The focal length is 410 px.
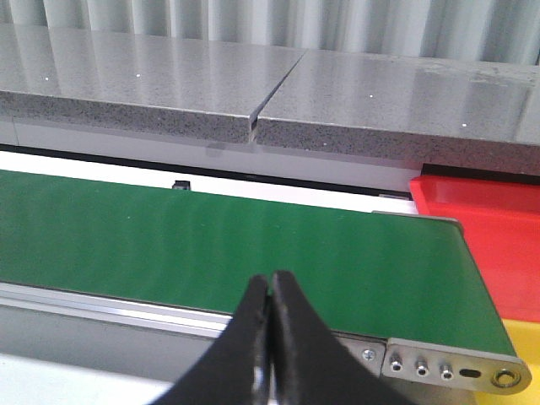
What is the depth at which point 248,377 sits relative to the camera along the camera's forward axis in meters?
0.07

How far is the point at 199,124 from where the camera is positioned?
0.54 meters

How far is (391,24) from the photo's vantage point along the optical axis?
3.325ft

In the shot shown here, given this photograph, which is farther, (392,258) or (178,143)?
(178,143)

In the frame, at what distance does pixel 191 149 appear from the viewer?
58.1 centimetres

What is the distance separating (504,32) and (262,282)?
1.12 m

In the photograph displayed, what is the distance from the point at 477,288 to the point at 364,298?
0.273 ft

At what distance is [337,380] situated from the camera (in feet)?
0.22

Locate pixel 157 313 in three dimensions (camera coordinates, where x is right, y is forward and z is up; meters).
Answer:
(-0.070, 0.265, -0.077)

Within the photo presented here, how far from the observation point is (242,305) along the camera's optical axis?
9.6 centimetres

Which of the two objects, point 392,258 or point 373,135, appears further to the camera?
point 373,135

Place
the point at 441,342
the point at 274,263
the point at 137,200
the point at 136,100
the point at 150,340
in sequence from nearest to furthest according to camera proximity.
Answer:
the point at 441,342
the point at 150,340
the point at 274,263
the point at 137,200
the point at 136,100

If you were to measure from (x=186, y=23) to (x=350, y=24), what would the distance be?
426 mm

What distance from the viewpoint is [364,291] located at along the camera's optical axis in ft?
0.93

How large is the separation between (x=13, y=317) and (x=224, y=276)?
14.7 centimetres

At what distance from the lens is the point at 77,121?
0.58 metres

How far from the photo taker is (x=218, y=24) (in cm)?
108.0

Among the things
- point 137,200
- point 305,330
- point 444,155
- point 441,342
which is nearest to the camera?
point 305,330

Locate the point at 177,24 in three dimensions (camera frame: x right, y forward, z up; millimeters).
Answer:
(-236, 1100, 443)

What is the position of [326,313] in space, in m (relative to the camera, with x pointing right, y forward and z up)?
(0.037, 0.264, -0.077)

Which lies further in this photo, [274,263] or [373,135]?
[373,135]

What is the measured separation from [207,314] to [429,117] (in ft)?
1.41

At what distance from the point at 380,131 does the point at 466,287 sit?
0.839 feet
